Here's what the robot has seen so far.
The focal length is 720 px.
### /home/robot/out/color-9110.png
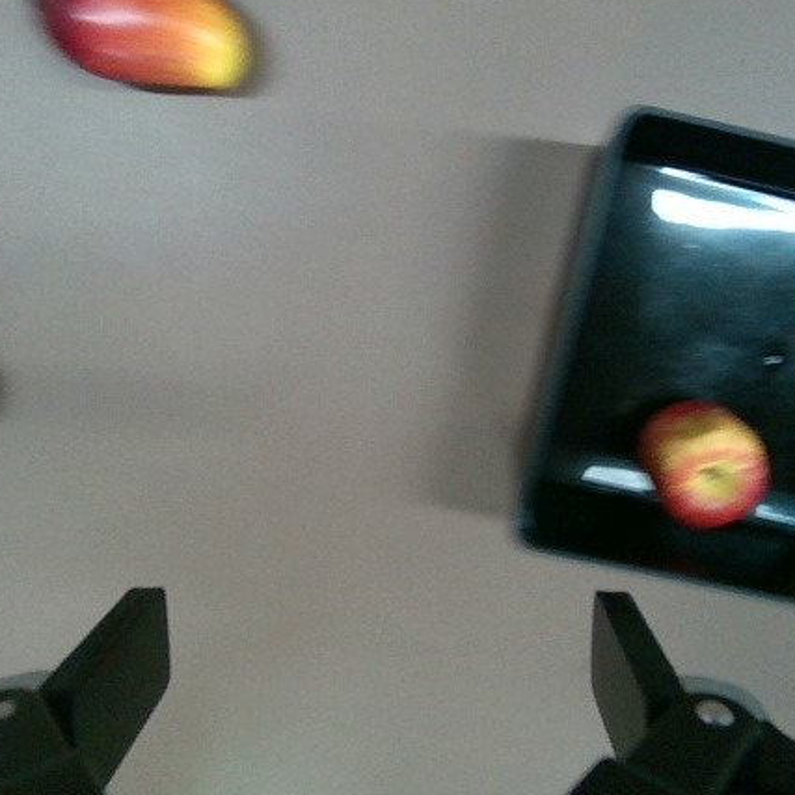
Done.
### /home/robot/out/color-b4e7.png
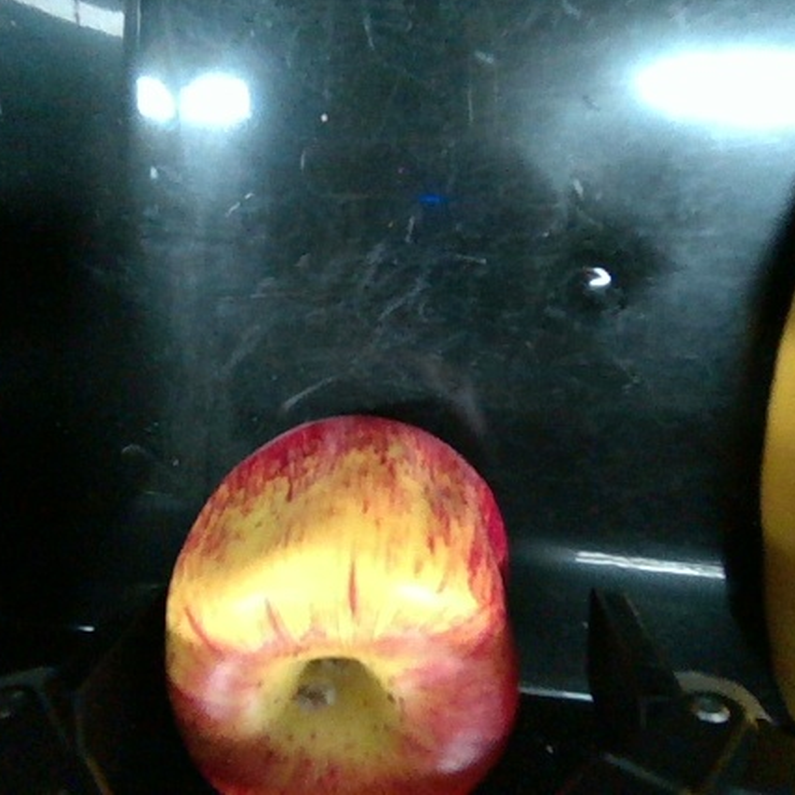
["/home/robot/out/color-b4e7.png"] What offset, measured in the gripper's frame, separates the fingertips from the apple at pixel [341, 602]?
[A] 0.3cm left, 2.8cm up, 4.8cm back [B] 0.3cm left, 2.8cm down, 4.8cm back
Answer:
[A] 0.3cm left, 2.8cm up, 4.8cm back
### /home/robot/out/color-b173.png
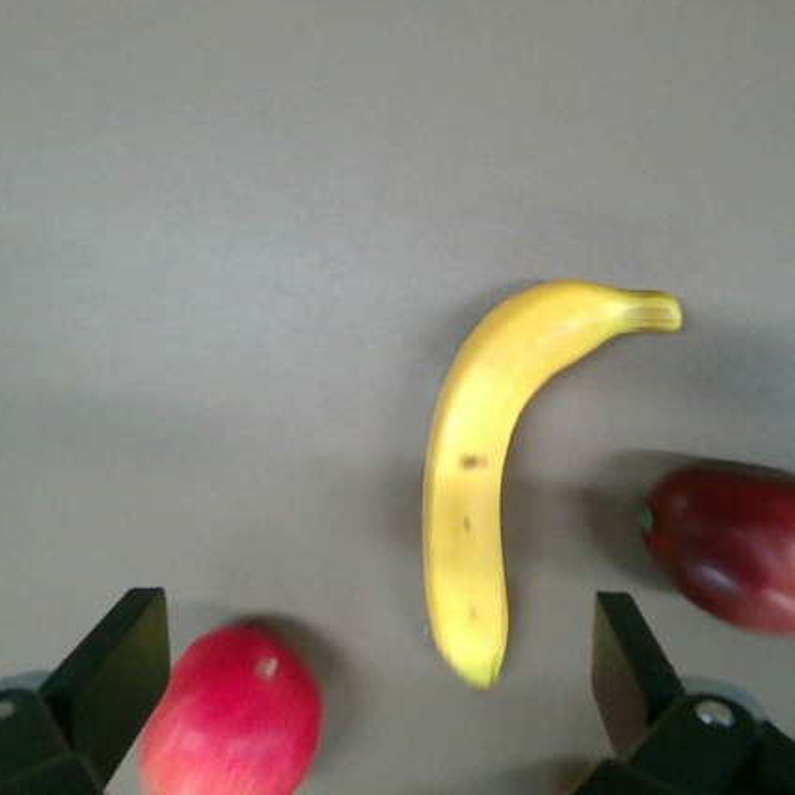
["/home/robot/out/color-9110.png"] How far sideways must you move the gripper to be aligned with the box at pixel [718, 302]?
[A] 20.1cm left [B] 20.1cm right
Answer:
[B] 20.1cm right
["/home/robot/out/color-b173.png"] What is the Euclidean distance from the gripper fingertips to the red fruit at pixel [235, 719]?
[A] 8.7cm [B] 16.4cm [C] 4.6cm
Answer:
[B] 16.4cm
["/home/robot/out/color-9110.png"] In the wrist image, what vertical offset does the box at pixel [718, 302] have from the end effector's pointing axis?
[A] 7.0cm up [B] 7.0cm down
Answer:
[A] 7.0cm up
